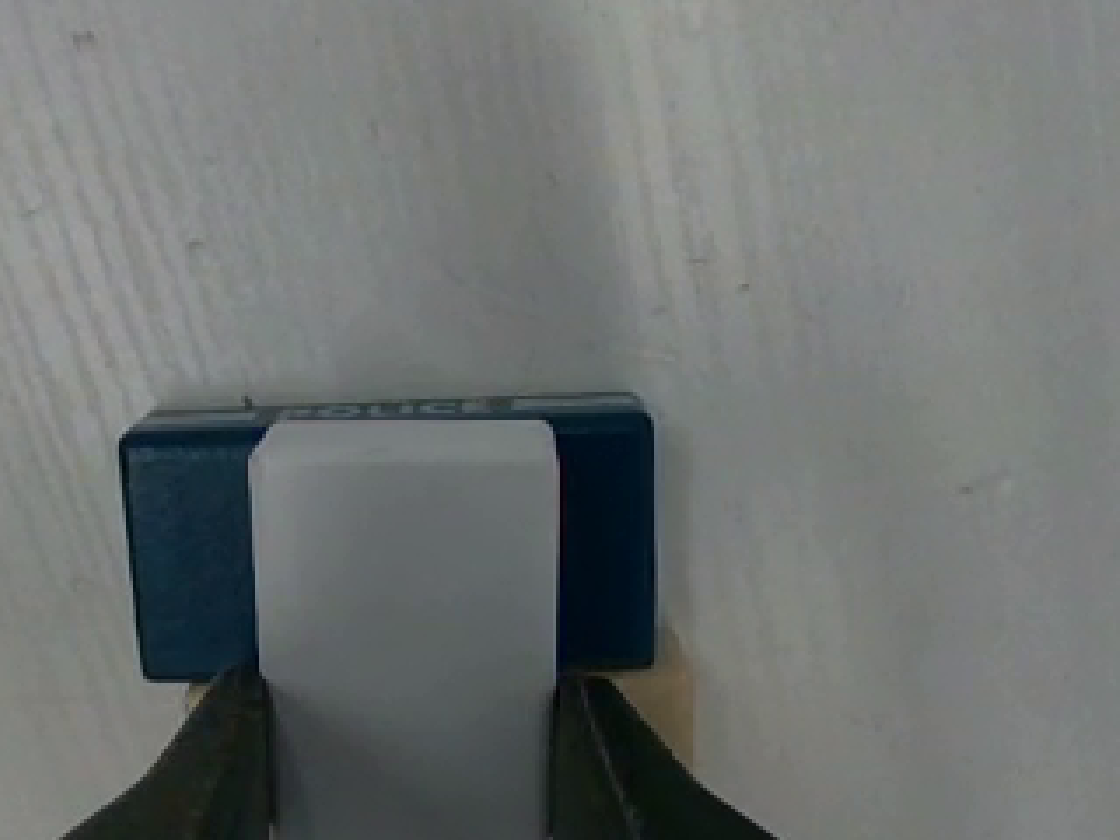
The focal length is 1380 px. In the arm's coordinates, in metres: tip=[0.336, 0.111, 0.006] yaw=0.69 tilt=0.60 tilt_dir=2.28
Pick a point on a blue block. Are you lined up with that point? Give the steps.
Blue block: pixel (183, 463)
Spot straight below the gripper: (428, 670)
Gap right in the picture ≈ -0.027 m
Gap up in the picture ≈ 0.022 m
Picture right, in the arm's axes = (cos(yaw), sin(yaw)) = (cos(0.69), sin(0.69)) = (0.771, 0.637)
Picture up, in the arm's axes = (-sin(yaw), cos(yaw)) = (-0.637, 0.771)
Move = gap right × picture right + gap up × picture up = -0.027 × (0.771, 0.637) + 0.022 × (-0.637, 0.771) = (-0.035, 0.000) m
New position = tip + move = (0.336, 0.111) + (-0.035, 0.000) = (0.301, 0.111) m
Distance to move = √((-0.035)² + 0.000²) = 0.035 m
Lined up (within 0.02 m)? 0.035 ≥ 0.02, so no
